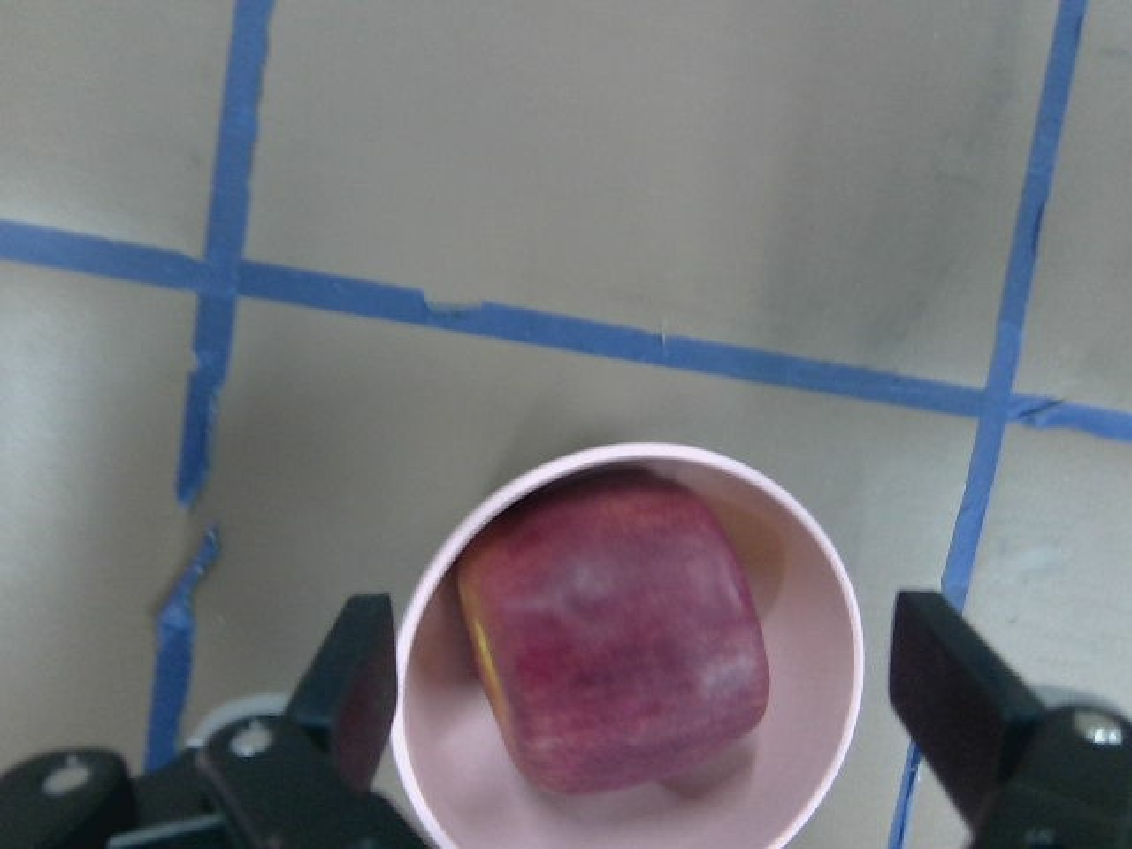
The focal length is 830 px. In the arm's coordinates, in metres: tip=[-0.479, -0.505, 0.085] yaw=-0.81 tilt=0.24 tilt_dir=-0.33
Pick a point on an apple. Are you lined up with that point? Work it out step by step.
Apple: pixel (607, 605)
Where the gripper would land: (602, 575)
Offset right in the image: about 0.001 m
Offset up in the image: about -0.006 m
Image right, in the arm's axes = (cos(yaw), sin(yaw)) = (cos(-0.81), sin(-0.81)) = (0.689, -0.724)
Image up, in the arm's axes = (-sin(yaw), cos(yaw)) = (0.724, 0.689)
Move = offset right * image right + offset up * image up = 0.001 * (0.689, -0.724) + (-0.006) * (0.724, 0.689) = (-0.004, -0.005) m
Target = tip + move = (-0.479, -0.505) + (-0.004, -0.005) = (-0.483, -0.510) m
Length of the move = sqrt((-0.004)^2 + (-0.005)^2) = 0.006 m
Lined up (within 0.02 m)? 0.006 < 0.02, so yes
